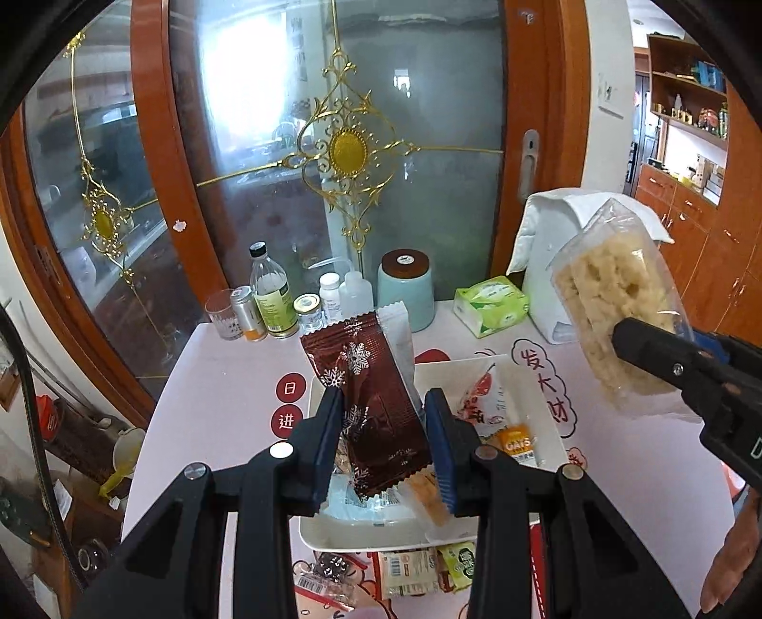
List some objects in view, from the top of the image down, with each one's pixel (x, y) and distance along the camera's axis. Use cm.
- light blue canister: [405, 275], 50.3 cm
- glass bottle: [268, 281], 51.5 cm
- white plastic bottle: [355, 293], 52.1 cm
- white plastic bottle: [329, 294], 55.4 cm
- green tissue pack: [494, 304], 52.8 cm
- silver can: [243, 304], 52.7 cm
- glass jar: [308, 308], 55.8 cm
- orange snack packet: [515, 441], 35.2 cm
- orange snack packet: [424, 484], 30.4 cm
- white rectangular tray: [319, 533], 27.4 cm
- green snack packet: [459, 558], 25.9 cm

